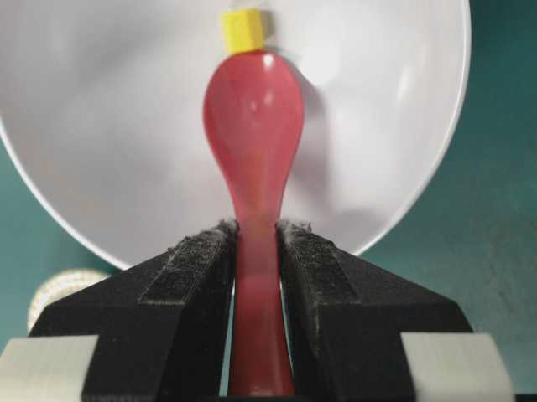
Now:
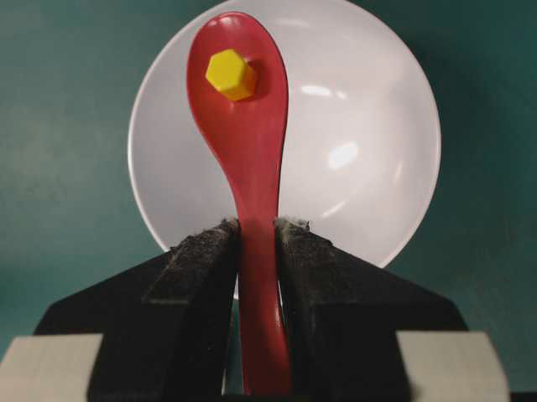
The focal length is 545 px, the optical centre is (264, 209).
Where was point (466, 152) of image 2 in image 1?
[506, 37]
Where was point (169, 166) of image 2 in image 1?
[54, 75]
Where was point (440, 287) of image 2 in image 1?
[452, 227]
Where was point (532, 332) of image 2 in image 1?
out of view
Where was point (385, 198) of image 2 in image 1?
[384, 122]
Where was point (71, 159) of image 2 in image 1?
out of view
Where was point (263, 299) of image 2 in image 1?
moved
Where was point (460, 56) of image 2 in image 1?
out of view
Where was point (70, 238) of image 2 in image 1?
out of view
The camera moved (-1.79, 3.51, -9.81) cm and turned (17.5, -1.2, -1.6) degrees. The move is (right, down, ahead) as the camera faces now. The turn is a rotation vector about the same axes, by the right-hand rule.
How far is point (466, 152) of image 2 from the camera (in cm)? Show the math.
Same point in image 1: (506, 37)
Lens distortion: small
Without the rotation = (506, 37) rotated by (-17.5, 1.2, 1.6) degrees = (511, 215)
Disparity in y = 215 - 152 = 63 px
Pixels from centre = 215 - 209 = 6 px
Depth = (focal length * move down - pixels from centre * move ahead) / disparity = (545 * 3.51 - 6 * (-9.81)) / 63 = (1912.95 - (-58.86)) / 63 = 1971.81 / 63 = 31.3 cm
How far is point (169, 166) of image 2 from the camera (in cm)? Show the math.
Same point in image 1: (54, 75)
Lens distortion: small
Without the rotation = (54, 75) rotated by (-17.5, 1.2, 1.6) degrees = (74, 239)
Disparity in x = 74 - 169 = -95 px
Pixels from centre = 74 - 264 = -190 px
Depth = (focal length * move right - pixels from centre * move ahead) / disparity = (545 * (-1.79) - (-190) * (-9.81)) / (-95) = (-975.55 - 1863.9) / (-95) = -2839.45 / (-95) = 29.9 cm
